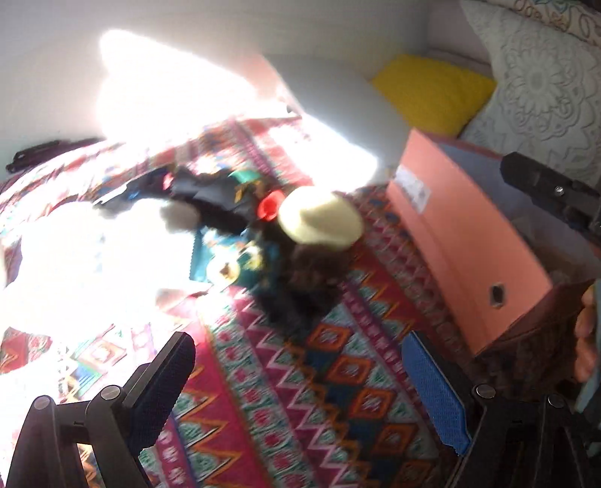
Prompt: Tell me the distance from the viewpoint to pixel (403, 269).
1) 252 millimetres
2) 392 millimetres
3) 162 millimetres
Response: 1)

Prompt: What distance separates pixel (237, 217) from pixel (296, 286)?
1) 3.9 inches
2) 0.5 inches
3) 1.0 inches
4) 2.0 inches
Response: 1)

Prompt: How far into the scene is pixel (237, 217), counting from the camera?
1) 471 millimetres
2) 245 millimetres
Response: 2)

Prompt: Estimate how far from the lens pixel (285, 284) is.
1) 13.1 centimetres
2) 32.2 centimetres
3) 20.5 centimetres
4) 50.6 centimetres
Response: 3)

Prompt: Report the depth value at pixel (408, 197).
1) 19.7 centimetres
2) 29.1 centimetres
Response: 2)

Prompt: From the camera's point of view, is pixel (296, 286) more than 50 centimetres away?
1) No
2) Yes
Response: 1)

